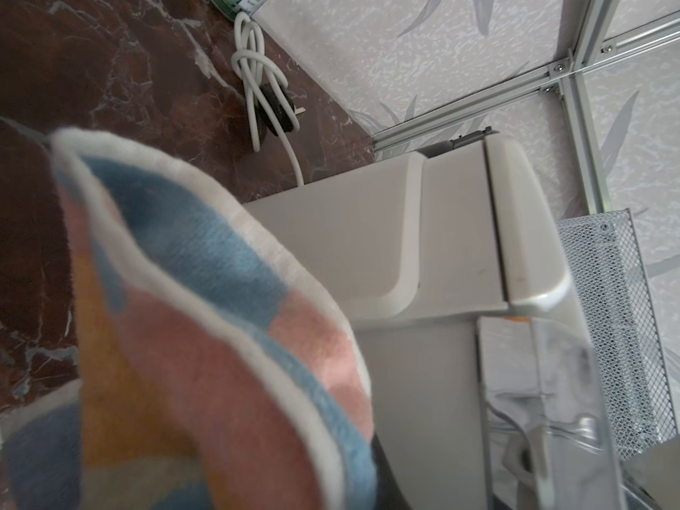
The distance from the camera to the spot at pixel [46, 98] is 6.3 inches.
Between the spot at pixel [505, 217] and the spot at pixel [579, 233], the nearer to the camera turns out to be the spot at pixel [505, 217].
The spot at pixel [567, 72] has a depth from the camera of 21.4 inches.
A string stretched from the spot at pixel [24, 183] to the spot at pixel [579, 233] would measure 27.4 inches.
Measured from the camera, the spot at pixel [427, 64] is 20.9 inches away.
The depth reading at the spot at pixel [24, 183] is 5.8 inches.
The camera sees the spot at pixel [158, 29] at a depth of 9.1 inches.
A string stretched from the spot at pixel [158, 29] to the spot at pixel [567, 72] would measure 25.8 inches.
